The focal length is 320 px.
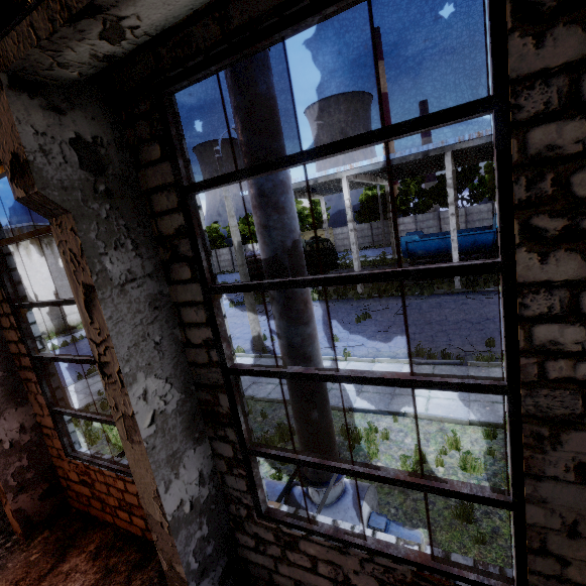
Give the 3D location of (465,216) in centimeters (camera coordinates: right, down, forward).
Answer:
(2195, -975, 4038)

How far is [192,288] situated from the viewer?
11.9 ft

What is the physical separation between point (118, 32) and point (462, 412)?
946 centimetres

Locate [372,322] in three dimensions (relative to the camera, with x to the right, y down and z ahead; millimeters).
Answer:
(3995, 1450, 15991)

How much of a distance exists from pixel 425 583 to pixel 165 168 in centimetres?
497

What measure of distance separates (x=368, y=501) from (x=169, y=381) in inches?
144

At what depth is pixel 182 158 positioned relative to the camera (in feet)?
10.9

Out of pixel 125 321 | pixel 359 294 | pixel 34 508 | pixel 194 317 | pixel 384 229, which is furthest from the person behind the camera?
pixel 384 229

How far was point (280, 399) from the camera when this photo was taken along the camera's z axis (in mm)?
10202

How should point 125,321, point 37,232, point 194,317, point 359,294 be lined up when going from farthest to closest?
point 359,294 > point 37,232 > point 194,317 > point 125,321

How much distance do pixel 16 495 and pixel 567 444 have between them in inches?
337

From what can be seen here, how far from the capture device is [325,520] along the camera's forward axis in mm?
3986

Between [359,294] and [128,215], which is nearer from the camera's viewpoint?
[128,215]

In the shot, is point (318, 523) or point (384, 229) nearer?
point (318, 523)

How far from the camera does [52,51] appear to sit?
241 centimetres

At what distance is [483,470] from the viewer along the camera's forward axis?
6354mm

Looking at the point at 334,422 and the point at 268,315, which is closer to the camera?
the point at 334,422

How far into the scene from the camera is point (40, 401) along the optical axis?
622cm

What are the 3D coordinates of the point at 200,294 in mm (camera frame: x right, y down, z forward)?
(-1019, 9, 3593)

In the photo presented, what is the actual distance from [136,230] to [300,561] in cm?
441

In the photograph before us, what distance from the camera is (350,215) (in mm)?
20762

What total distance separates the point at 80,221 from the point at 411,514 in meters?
6.75

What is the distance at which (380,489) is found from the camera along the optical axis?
252 inches
